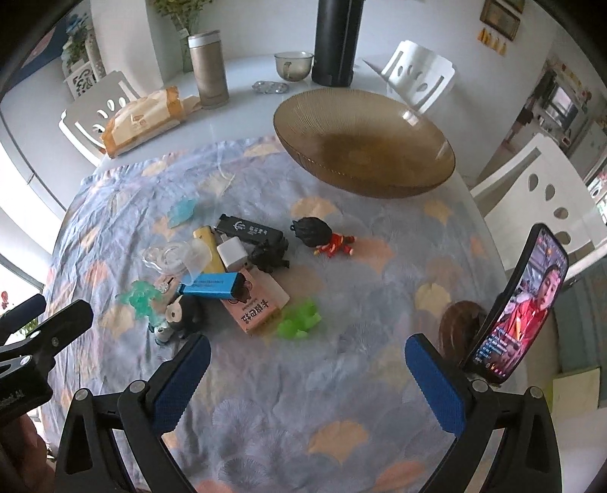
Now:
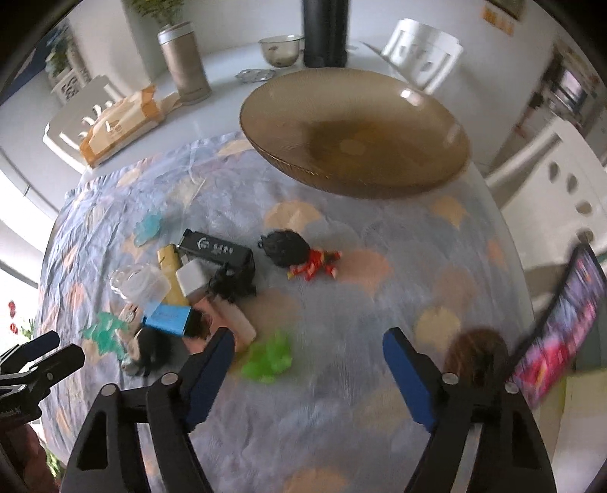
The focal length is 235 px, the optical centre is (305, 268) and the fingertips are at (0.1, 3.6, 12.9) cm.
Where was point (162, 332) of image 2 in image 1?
[205, 296]
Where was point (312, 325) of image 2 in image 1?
[334, 293]
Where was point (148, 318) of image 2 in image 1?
[187, 286]
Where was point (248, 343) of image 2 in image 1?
[281, 307]
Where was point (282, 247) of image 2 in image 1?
[311, 229]
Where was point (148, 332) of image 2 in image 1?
[188, 297]
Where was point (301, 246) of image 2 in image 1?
[325, 229]
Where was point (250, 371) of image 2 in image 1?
[286, 327]
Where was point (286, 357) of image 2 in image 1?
[316, 314]
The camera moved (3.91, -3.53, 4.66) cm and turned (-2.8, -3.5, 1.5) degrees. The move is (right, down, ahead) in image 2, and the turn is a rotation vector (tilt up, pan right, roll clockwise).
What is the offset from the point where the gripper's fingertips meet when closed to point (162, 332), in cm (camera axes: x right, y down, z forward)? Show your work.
Same point in image 1: (205, 296)
Lens distortion: too large to triangulate
Depth ≈ 18.2 cm
Right of the camera ≈ -13.3 cm
Down from the camera ≈ 5.9 cm
From the fingertips = (right, down, depth) − fingertips = (-13.3, 5.9, 18.2) − (0.1, 3.6, 12.9) = (-13.4, 2.3, 5.3) cm
Would closing now pinch that exact spot? no
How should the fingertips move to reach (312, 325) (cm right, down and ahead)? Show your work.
Same point in image 1: (334, 293)
Lens distortion: small
Corrected for the turn = (334, 293) rotated by (2.8, 3.5, -1.5) degrees = (349, 281)
Disparity in y = 281 − 325 = -44 px
Pixels from centre = 281 − 268 = 13 px
Depth = (focal length × move down − pixels from centre × move ahead) / disparity = (235 × (-3.53) − 13 × 4.66) / (-44) = (-829.55 − 60.58) / (-44) = -890.13 / (-44) = 20.2 cm
Right of the camera = (x − centre x) × depth / focal length = (312 − 305) × 20.2 / 235 = 0.6 cm
Down from the camera = (y − centre y) × depth / focal length = (325 − 268) × 20.2 / 235 = 4.9 cm
From the fingertips = (right, down, depth) − fingertips = (0.6, 4.9, 20.2) − (0.1, 3.6, 12.9) = (0.5, 1.3, 7.3) cm
Would closing now pinch that exact spot? no
